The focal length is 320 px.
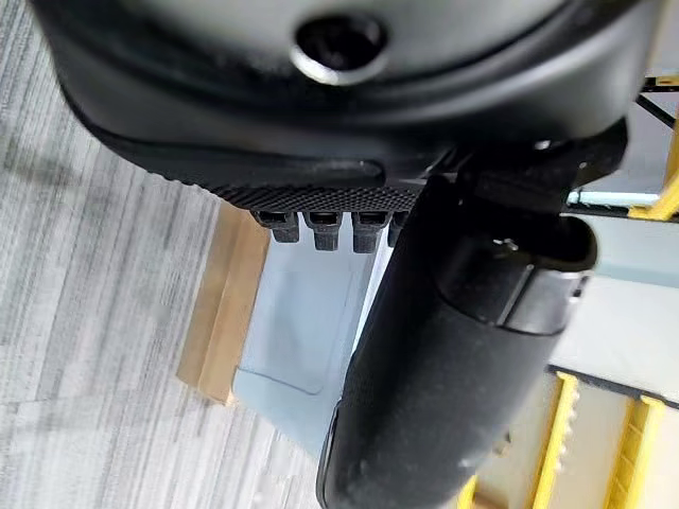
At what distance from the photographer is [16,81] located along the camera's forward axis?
1.431 ft

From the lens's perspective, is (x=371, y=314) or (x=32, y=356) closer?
(x=371, y=314)

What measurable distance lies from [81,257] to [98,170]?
0.499 ft

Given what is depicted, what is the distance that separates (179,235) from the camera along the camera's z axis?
2.303 feet

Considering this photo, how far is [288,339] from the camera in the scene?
599 millimetres

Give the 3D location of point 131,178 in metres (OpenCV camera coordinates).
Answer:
(-0.413, -0.165, 0.596)

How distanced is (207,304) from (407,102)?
76.5 centimetres

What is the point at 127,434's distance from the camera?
697 mm

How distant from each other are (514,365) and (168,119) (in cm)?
7.7

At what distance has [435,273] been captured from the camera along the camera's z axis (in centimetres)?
6.0

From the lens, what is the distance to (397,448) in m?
0.073

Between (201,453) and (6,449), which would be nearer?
(6,449)

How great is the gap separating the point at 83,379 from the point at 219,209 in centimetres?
42.3

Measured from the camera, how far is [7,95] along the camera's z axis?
17.05 inches

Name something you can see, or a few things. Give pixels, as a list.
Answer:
- box (309,330)

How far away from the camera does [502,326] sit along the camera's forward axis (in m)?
0.060

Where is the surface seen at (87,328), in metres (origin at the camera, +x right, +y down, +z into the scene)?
(-0.485, 0.109, 0.585)

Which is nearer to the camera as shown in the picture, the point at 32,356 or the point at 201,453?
the point at 32,356
